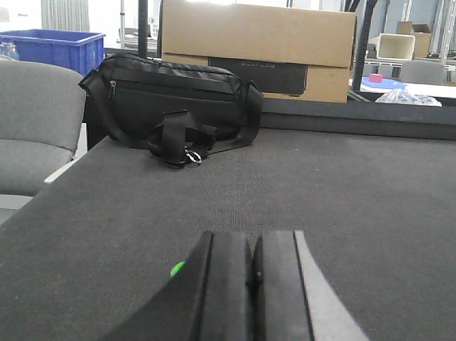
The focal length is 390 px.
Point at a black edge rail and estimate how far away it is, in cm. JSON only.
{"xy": [382, 118], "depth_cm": 94.4}
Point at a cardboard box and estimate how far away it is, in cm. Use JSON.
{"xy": [255, 36], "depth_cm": 90.6}
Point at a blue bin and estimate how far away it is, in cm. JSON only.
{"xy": [52, 47], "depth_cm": 136.8}
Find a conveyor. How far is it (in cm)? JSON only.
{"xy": [359, 210], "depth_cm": 55.2}
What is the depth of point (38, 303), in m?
0.334
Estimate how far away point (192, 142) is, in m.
0.714
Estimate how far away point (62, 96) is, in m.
1.111
